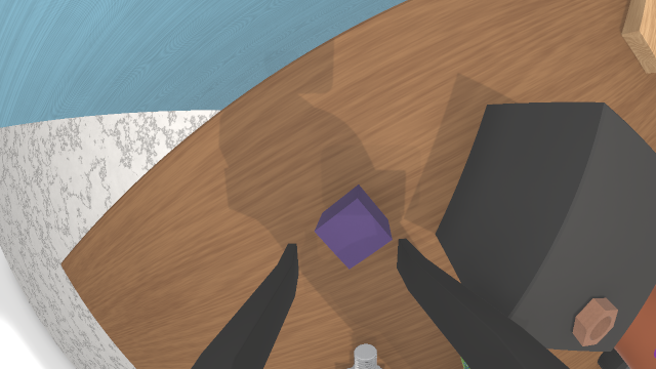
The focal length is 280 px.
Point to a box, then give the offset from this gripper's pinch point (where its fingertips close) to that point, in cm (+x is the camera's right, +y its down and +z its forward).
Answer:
(556, 217), offset (5.7, -2.5, -6.7)

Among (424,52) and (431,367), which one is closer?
(424,52)

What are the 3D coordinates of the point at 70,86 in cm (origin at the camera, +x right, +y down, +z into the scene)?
(-37.1, -14.1, 26.6)

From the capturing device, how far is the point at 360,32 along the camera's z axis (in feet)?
0.45

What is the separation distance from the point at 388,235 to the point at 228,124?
11.1 cm

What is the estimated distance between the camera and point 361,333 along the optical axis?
18.4cm

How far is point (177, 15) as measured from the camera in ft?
1.02

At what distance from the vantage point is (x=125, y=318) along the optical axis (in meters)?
0.22

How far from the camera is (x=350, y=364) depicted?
0.19m

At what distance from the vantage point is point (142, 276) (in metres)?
0.20

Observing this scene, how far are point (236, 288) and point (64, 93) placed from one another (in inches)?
15.30

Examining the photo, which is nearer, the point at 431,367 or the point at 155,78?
the point at 431,367

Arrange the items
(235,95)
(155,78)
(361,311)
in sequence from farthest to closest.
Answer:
(235,95) → (155,78) → (361,311)

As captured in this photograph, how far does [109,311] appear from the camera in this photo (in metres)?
0.23

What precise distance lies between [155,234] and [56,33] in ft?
0.86

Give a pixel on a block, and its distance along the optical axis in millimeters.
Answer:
(354, 228), 135 millimeters

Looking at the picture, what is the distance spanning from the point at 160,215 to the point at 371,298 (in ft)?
0.53

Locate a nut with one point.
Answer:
(591, 318)

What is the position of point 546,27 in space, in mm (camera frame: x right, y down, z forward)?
(136, -98, 118)

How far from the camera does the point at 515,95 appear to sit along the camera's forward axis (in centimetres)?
13.3
